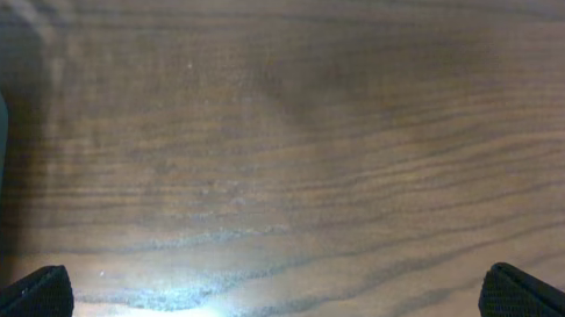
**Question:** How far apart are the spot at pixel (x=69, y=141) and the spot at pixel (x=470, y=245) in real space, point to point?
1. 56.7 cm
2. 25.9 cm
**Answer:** 2

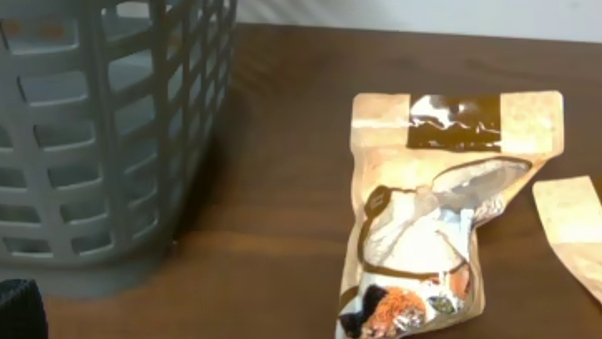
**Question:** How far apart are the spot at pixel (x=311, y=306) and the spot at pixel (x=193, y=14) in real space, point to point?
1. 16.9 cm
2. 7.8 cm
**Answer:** 1

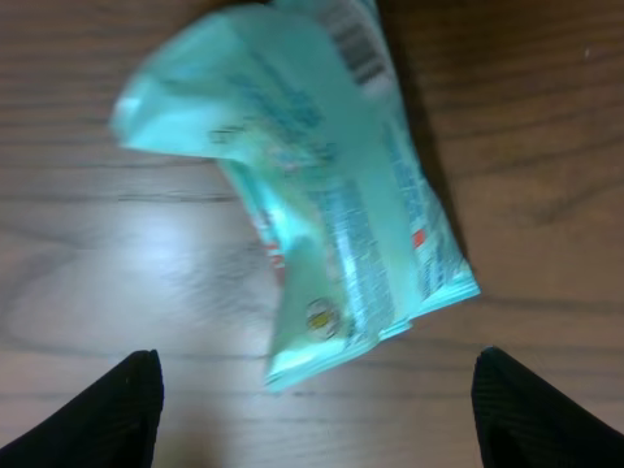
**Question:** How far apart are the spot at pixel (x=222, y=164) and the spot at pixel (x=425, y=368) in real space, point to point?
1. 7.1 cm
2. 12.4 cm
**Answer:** 2

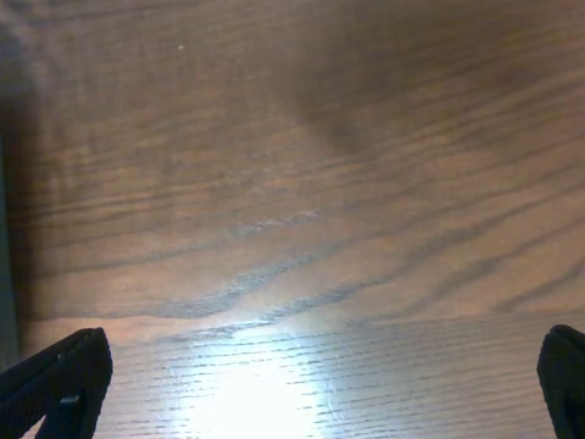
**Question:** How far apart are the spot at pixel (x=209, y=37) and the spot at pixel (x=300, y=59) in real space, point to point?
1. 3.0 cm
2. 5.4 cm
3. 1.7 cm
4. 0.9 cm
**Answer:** 2

